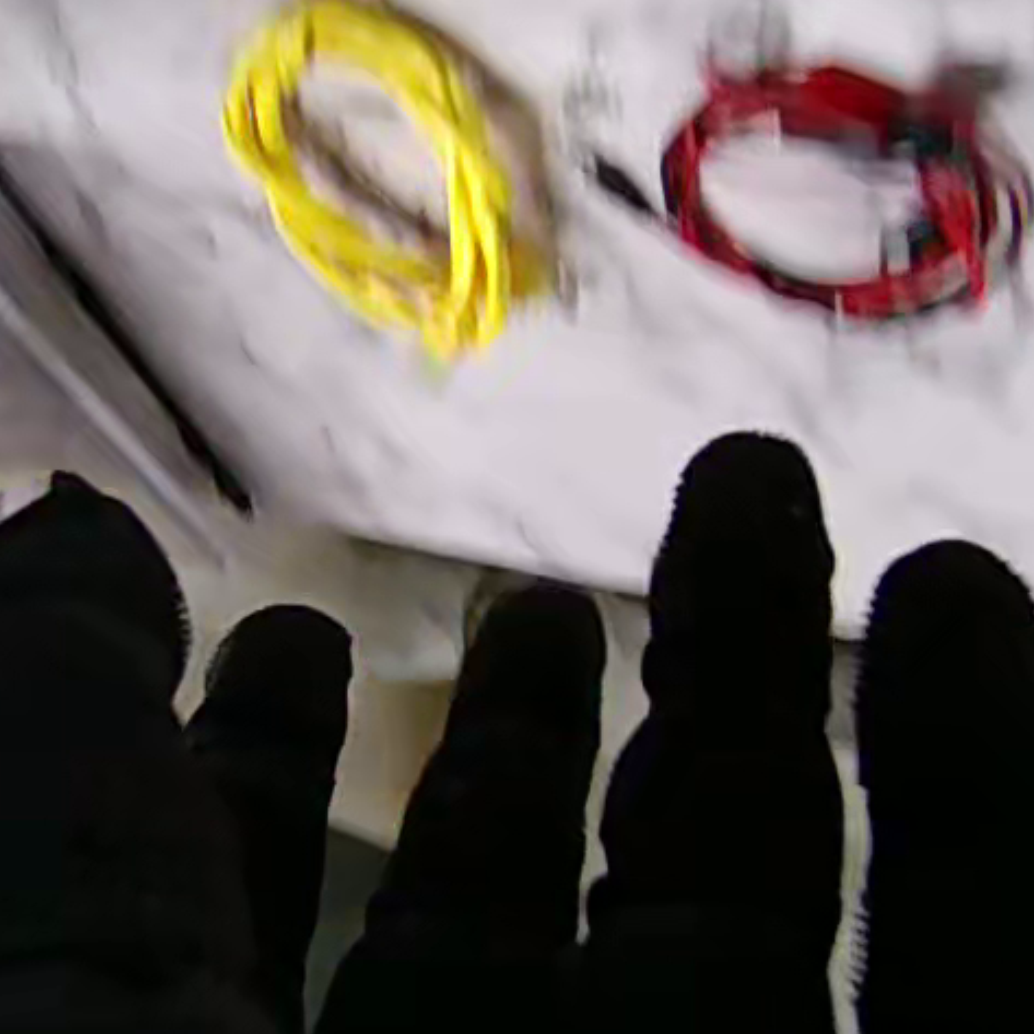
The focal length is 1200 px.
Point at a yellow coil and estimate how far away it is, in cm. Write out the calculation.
Pixel: (440, 294)
Edge pixels: (293, 3), (488, 342)
Size in pixels = √((488 − 293)² + (342 − 3)²) = 391 px
Real size ≈ 9.5 cm
Distance = focal length × real size / size in pixels = 1200 × 9.5 / 391 = 29.2 cm
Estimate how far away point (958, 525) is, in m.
0.37
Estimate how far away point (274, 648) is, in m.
0.14
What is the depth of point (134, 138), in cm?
34.0
